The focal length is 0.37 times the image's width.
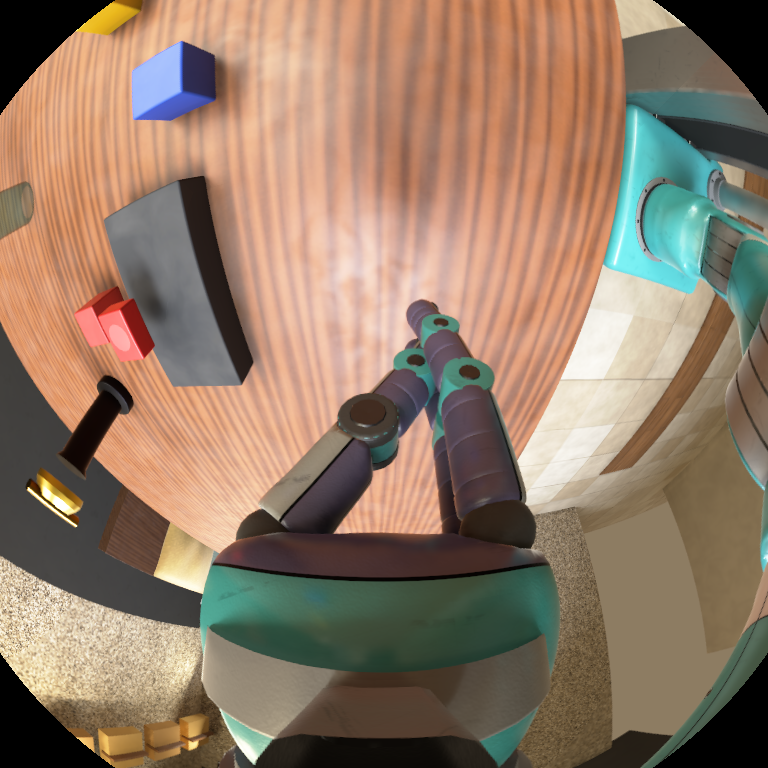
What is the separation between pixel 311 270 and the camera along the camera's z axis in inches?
7.86

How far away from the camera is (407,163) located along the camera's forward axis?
146 millimetres

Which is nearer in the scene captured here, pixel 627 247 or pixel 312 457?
pixel 312 457

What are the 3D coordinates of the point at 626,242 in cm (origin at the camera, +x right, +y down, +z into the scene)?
(36.5, -21.3, 27.5)

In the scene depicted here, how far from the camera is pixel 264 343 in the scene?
0.245 meters

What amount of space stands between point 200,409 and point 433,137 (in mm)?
374

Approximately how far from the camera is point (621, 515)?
3.666 m

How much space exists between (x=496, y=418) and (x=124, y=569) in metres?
2.462

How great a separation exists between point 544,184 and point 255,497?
615 mm

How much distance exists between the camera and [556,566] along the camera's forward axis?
226.4 cm

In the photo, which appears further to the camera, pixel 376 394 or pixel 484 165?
pixel 484 165

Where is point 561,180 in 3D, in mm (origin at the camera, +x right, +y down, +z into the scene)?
(131, -150, 141)

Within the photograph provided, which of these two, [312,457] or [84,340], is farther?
[84,340]

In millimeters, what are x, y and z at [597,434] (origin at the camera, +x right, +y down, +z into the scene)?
(1644, 389, 1721)

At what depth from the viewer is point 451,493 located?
71mm

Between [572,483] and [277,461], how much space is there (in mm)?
2921

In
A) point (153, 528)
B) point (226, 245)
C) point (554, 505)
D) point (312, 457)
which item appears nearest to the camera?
point (312, 457)

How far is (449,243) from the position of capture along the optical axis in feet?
0.607

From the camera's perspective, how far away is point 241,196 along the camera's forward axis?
6.11 inches

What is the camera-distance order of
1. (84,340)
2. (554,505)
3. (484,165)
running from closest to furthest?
1. (484,165)
2. (84,340)
3. (554,505)

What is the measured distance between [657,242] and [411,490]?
551 millimetres

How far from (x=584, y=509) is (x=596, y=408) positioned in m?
2.491

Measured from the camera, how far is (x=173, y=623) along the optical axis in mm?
1295
